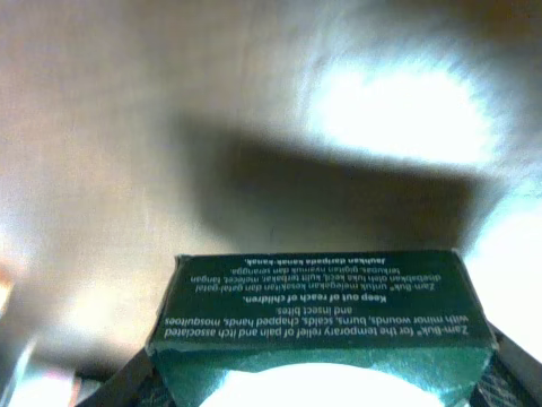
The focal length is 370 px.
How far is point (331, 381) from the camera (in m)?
0.061
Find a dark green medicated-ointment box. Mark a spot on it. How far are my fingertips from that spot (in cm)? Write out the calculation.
Where the fingertips would meet: at (308, 336), depth ≈ 9.5 cm
Dark green medicated-ointment box: at (321, 328), depth ≈ 5.8 cm
Forward = object depth − fingertip depth = 5.8 − 9.5 = -3.7 cm
Right of the fingertips ≈ 0.2 cm
Down from the fingertips ≈ -1.5 cm
Distance = √(forward² + right² + down²) = √((-3.7)² + 0.2² + (-1.5)²) = 4.0 cm
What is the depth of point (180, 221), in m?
0.101
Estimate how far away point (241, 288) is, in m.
0.065
